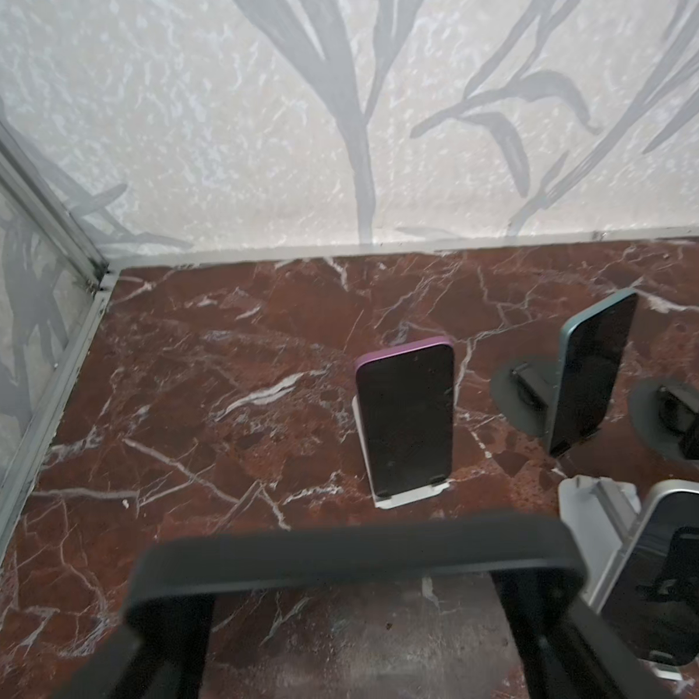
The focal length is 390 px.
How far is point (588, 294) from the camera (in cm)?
46.8
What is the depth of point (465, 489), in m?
0.36
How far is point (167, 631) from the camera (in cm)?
7.0
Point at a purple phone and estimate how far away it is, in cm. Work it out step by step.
Location: (406, 417)
Endpoints: (361, 421), (452, 413)
Span in the image = sqrt((452 - 361)^2 + (421 - 413)^2) = 91 px
Real span ≈ 7.1 cm
Distance = focal length * real span / span in the image = 390 * 7.1 / 91 = 30.4 cm
